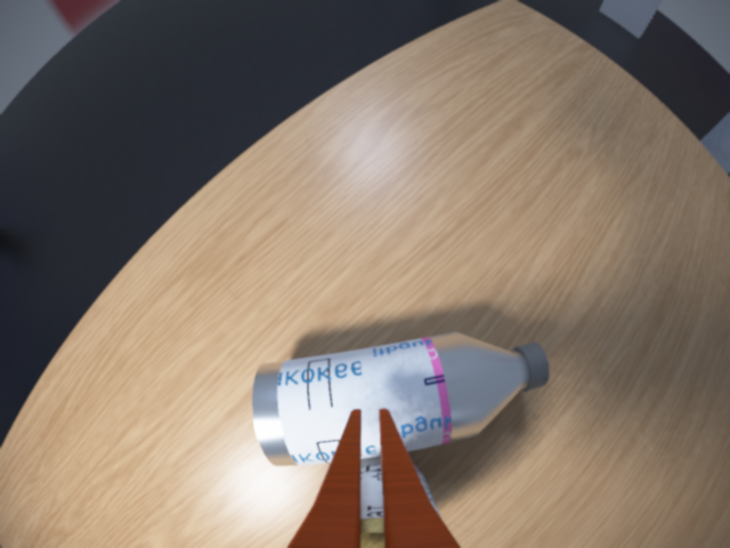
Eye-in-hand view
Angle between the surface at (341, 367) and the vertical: 44 degrees
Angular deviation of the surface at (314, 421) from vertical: 84 degrees
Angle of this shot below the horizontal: 73 degrees
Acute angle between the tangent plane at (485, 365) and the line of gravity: 55 degrees
